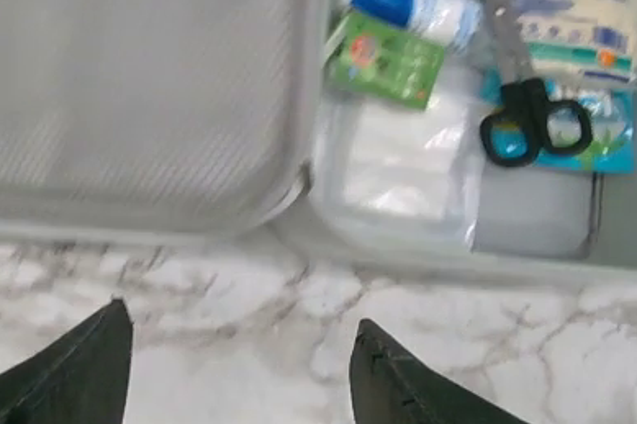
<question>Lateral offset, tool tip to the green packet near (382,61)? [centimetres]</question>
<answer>Measured sideways from the fingers, the position of the green packet near (382,61) is 6.8 centimetres to the right.</answer>
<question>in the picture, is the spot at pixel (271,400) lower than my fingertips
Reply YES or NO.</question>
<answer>YES.</answer>
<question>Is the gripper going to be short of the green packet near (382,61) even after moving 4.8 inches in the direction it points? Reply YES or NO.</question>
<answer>YES.</answer>
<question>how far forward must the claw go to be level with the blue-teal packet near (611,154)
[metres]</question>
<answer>The along-axis distance from the fingertips to the blue-teal packet near (611,154) works out to 0.199 metres.</answer>
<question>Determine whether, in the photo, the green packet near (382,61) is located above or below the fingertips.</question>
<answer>The green packet near (382,61) appears above the fingertips in the photo.</answer>
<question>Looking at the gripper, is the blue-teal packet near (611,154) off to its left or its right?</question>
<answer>Relative to the gripper, the blue-teal packet near (611,154) is on the right.</answer>
